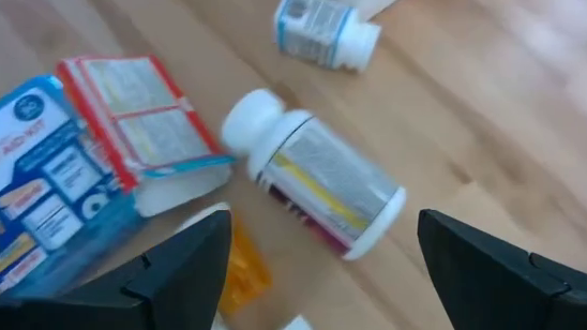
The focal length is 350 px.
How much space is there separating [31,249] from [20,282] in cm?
2.1

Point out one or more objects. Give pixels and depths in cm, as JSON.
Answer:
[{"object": "white pill bottle", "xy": [314, 182], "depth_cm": 22.4}, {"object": "smaller white bottle", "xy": [325, 27], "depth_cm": 27.1}, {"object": "orange vial", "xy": [238, 279], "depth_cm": 24.1}, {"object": "red-white box", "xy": [144, 106], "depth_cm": 25.9}]

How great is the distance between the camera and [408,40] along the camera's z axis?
0.327 m

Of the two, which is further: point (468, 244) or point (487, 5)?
point (487, 5)

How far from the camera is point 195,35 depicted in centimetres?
32.4

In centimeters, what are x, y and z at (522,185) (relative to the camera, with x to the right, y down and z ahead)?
(19.4, 1.8, 28.9)

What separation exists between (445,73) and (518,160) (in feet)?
0.329

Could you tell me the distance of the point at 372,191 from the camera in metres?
0.217

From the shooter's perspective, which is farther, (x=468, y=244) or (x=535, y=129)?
(x=535, y=129)

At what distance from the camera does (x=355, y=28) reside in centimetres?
27.5

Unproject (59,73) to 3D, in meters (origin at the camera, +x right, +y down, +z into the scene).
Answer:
(-0.163, -0.064, 0.245)

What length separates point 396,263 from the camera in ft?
0.884

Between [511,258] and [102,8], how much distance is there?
384 millimetres

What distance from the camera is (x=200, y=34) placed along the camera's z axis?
0.325 meters

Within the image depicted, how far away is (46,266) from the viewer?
0.224m

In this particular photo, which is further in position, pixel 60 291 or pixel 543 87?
pixel 543 87

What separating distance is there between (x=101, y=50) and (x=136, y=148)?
14.3cm

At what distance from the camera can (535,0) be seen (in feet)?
1.123
